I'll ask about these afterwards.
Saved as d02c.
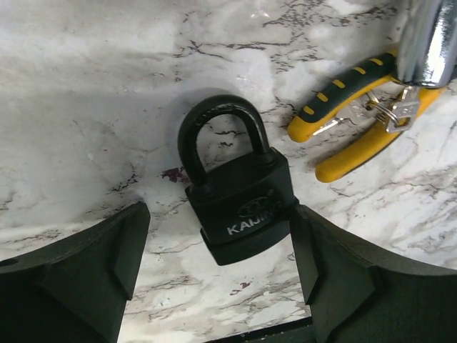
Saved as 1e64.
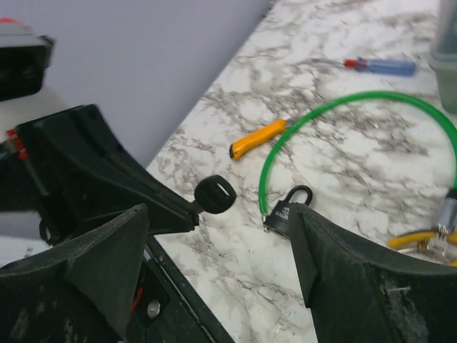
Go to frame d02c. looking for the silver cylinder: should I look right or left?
right
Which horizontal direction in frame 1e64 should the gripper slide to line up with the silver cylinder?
right
